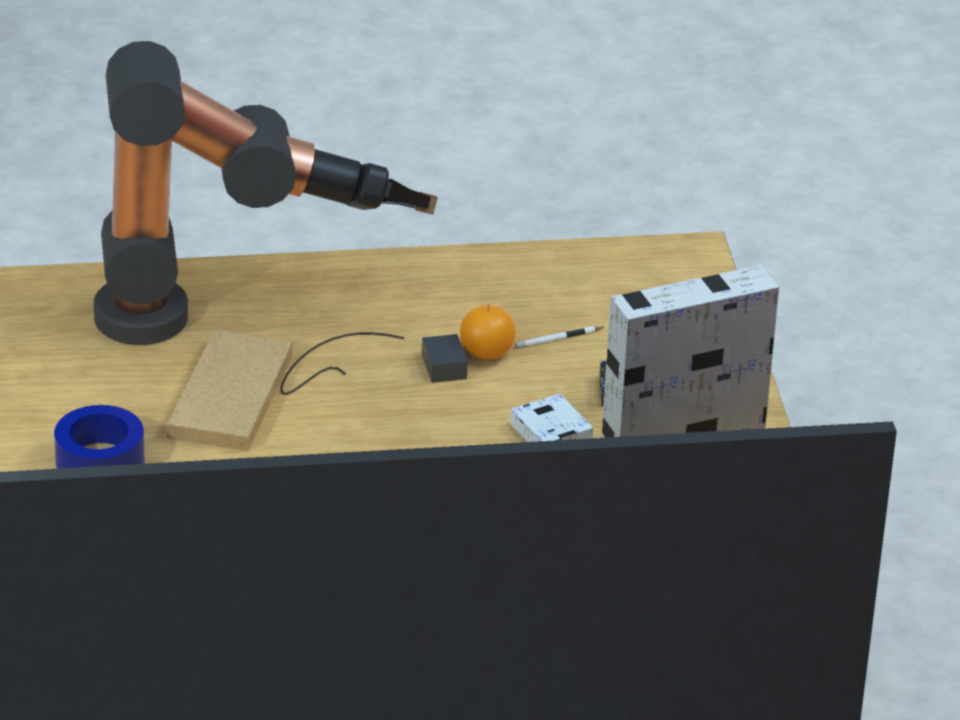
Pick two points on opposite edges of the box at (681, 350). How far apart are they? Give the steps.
Actual size ≈ 21.8 cm
Endpoints: (607, 355), (773, 346)
Size in the image = √((773 - 607)² + (355 - 346)²) = 166 px
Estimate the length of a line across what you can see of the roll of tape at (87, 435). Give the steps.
Actual size ≈ 11.3 cm
Endpoints: (54, 437), (143, 433)
Size in the image = √((143 - 54)² + (437 - 433)²) = 89 px
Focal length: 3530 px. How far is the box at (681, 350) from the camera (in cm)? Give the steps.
Depth = focal length × actual size / size in the image = 3530 × 21.8 / 166 = 463.6 cm
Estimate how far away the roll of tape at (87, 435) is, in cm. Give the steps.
Depth = focal length × actual size / size in the image = 3530 × 11.3 / 89 = 448.2 cm
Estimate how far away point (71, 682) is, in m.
4.198
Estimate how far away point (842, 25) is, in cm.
681.0
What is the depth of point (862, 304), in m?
6.039
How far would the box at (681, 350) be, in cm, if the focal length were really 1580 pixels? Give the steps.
Depth = focal length × actual size / size in the image = 1580 × 21.8 / 166 = 207.5 cm
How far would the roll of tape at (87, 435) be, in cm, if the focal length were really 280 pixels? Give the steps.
Depth = focal length × actual size / size in the image = 280 × 11.3 / 89 = 35.6 cm
